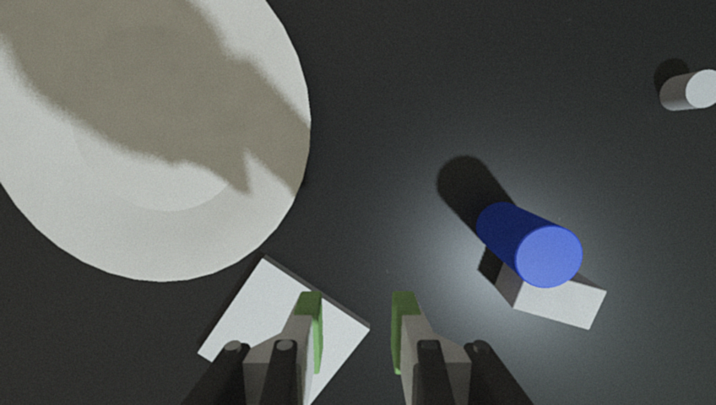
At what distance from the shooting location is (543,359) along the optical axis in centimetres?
25.2

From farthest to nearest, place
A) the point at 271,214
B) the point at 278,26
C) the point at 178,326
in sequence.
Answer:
1. the point at 178,326
2. the point at 271,214
3. the point at 278,26

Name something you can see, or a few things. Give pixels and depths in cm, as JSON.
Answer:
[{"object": "block", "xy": [554, 301], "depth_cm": 20.8}, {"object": "cylinder", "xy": [530, 245], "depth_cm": 16.9}, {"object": "tile", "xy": [271, 311], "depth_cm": 24.3}, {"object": "cap", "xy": [689, 90], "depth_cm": 19.5}, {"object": "plate", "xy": [151, 129], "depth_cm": 22.5}]

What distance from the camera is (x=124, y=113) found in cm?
22.4

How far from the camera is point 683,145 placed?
21.8 centimetres

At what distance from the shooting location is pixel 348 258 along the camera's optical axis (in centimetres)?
24.2

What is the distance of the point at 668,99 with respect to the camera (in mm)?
208

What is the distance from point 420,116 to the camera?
0.221 metres

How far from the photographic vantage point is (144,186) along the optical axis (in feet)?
0.764

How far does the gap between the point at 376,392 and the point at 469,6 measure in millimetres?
288

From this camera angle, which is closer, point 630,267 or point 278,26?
point 278,26

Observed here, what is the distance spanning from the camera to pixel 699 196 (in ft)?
0.736

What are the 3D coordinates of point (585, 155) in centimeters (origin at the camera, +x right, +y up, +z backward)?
(15.4, 3.2, -22.2)

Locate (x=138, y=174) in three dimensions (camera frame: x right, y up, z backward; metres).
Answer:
(-0.156, 0.020, -0.232)

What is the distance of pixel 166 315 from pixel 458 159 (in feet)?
0.823

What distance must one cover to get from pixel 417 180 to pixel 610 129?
5.16 inches

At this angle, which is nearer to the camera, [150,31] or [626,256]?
[150,31]

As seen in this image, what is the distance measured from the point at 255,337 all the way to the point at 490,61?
25.6 cm
